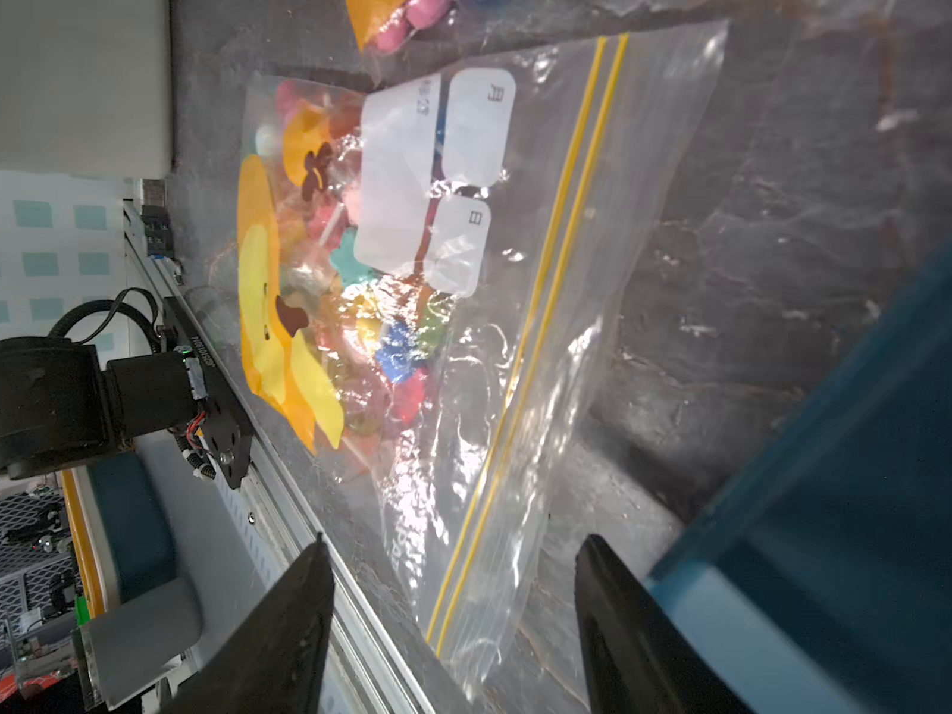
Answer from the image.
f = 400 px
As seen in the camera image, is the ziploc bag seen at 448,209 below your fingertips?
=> No.
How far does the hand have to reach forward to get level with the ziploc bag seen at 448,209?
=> ~2.9 in.
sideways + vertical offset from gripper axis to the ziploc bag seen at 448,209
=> Left 0.1 in; up 2.6 in.
